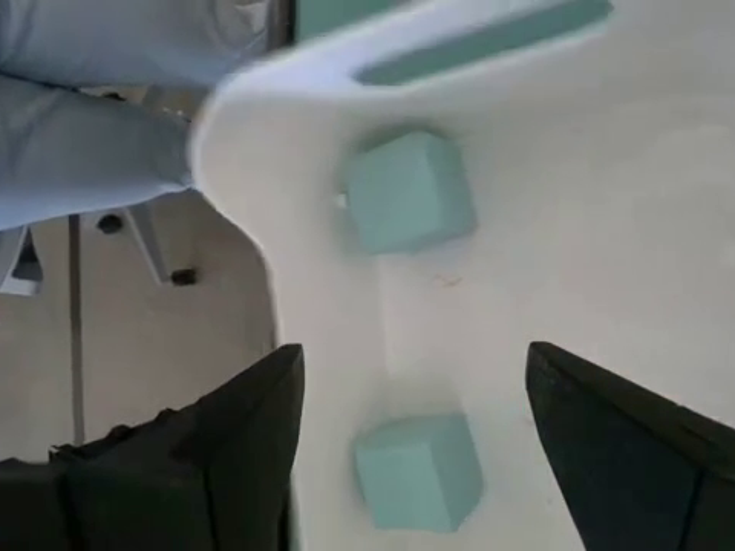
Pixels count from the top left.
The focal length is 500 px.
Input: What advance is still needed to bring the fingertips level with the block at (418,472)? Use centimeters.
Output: 3.4
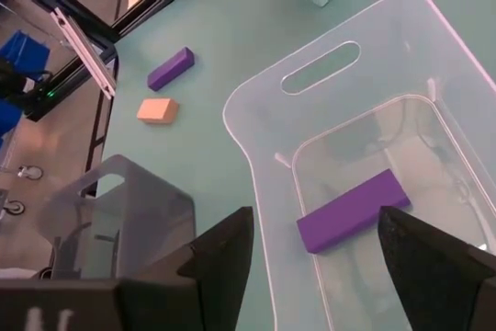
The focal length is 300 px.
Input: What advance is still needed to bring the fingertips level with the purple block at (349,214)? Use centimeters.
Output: 7.7
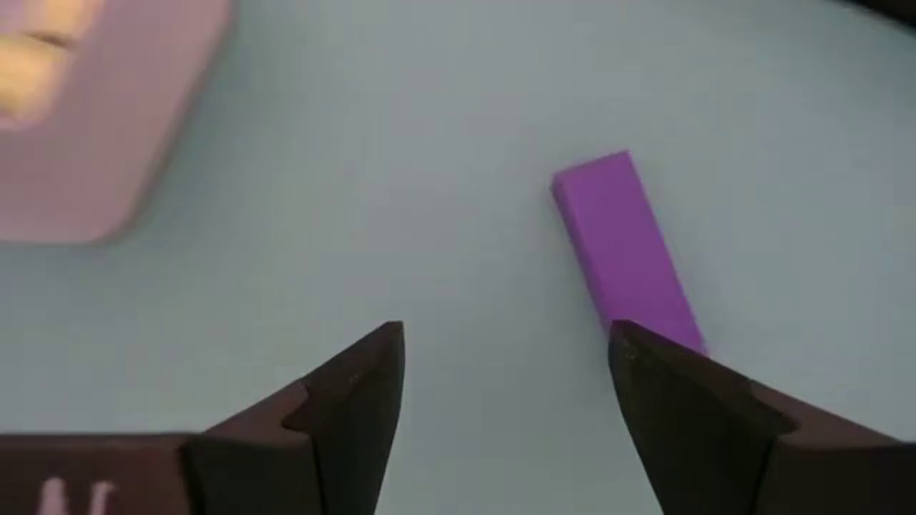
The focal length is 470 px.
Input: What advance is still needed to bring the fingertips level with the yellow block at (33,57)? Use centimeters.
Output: 7.2
